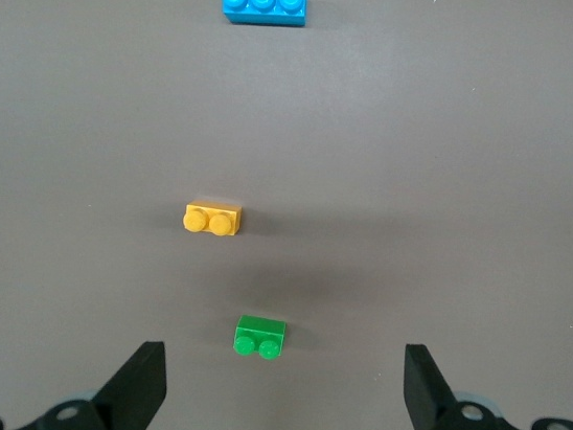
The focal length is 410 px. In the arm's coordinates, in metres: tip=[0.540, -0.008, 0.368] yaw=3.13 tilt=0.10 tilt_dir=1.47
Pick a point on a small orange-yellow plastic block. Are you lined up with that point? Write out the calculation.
Small orange-yellow plastic block: at (206, 216)
Where the gripper would land: (307, 191)
Offset right in the image ≈ -0.123 m
Offset up in the image ≈ -0.019 m
Image right, in the arm's axes = (cos(yaw), sin(yaw)) = (cos(3.13), sin(3.13)) = (-1.000, 0.012)
Image up, in the arm's axes = (-sin(yaw), cos(yaw)) = (-0.012, -1.000)
Move = offset right × image right + offset up × image up = -0.123 × (-1.000, 0.012) + (-0.019) × (-0.012, -1.000) = (0.123, 0.018) m
Goal = tip + move = (0.540, -0.008) + (0.123, 0.018) = (0.663, 0.010) m
Length of the move = √(0.123² + 0.018²) = 0.124 m
Lined up (within 0.02 m)? 0.124 ≥ 0.02, so no
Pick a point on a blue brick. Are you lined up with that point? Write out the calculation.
Blue brick: at (261, 3)
Where the gripper would land: (307, 191)
Offset right in the image ≈ -0.045 m
Offset up in the image ≈ 0.220 m
Image right, in the arm's axes = (cos(yaw), sin(yaw)) = (cos(3.13), sin(3.13)) = (-1.000, 0.012)
Image up, in the arm's axes = (-sin(yaw), cos(yaw)) = (-0.012, -1.000)
Move = offset right × image right + offset up × image up = -0.045 × (-1.000, 0.012) + 0.220 × (-0.012, -1.000) = (0.042, -0.221) m
Goal = tip + move = (0.540, -0.008) + (0.042, -0.221) = (0.582, -0.229) m
Length of the move = √(0.042² + (-0.221)²) = 0.225 m
Lined up (within 0.02 m)? 0.225 ≥ 0.02, so no
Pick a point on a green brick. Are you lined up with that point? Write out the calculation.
Green brick: at (259, 335)
Where the gripper would land: (307, 191)
Offset right in the image ≈ -0.065 m
Offset up in the image ≈ -0.181 m
Image right, in the arm's axes = (cos(yaw), sin(yaw)) = (cos(3.13), sin(3.13)) = (-1.000, 0.012)
Image up, in the arm's axes = (-sin(yaw), cos(yaw)) = (-0.012, -1.000)
Move = offset right × image right + offset up × image up = -0.065 × (-1.000, 0.012) + (-0.181) × (-0.012, -1.000) = (0.067, 0.180) m
Goal = tip + move = (0.540, -0.008) + (0.067, 0.180) = (0.607, 0.172) m
Length of the move = √(0.067² + 0.180²) = 0.192 m
Lined up (within 0.02 m)? 0.192 ≥ 0.02, so no
